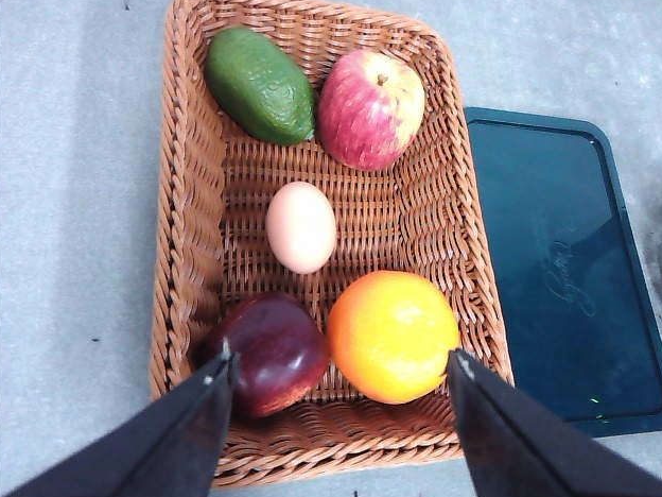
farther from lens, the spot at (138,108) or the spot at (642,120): spot at (642,120)
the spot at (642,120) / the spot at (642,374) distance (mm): 260
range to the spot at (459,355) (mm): 119
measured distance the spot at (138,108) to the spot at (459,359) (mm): 308
